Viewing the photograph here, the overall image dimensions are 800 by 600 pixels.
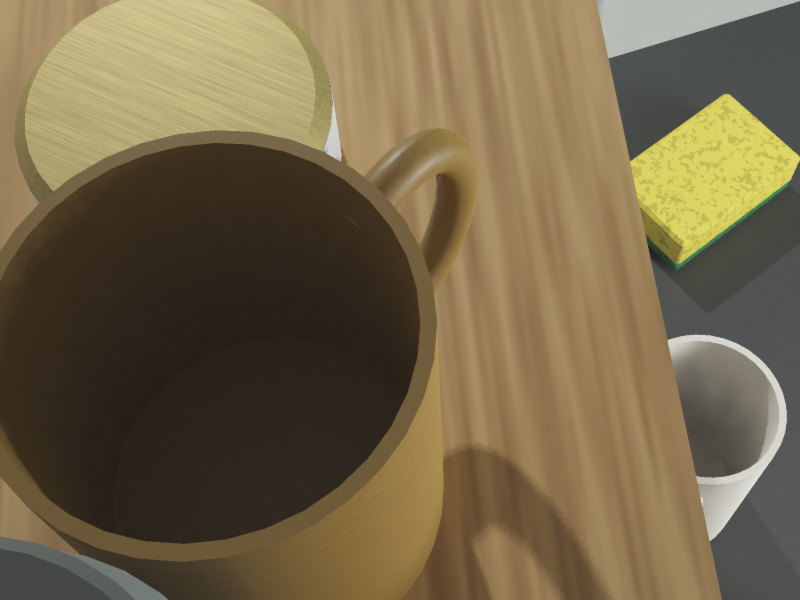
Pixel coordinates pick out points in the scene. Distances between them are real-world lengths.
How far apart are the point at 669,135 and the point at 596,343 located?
0.388 meters

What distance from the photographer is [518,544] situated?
0.296 m

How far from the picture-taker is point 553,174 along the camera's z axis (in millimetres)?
343

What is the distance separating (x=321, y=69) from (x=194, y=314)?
76mm

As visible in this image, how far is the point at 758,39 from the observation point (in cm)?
74.2

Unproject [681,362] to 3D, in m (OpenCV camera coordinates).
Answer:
(0.129, 0.029, 0.551)

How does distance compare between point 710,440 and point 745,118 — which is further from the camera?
point 745,118

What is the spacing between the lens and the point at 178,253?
27.1cm

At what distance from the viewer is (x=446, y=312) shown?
12.80 inches

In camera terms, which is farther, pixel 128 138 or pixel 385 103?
pixel 385 103

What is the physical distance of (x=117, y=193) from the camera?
0.242m

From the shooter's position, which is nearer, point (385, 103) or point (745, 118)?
point (385, 103)

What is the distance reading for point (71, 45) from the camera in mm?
327

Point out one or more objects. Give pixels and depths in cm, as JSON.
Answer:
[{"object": "sponge", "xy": [708, 178], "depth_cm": 66.5}]

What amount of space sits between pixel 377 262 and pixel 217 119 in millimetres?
85

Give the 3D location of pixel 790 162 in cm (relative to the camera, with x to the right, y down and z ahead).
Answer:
(21.6, -7.6, 66.7)

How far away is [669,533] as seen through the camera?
29.6 centimetres

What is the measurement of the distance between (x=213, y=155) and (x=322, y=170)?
0.076 feet
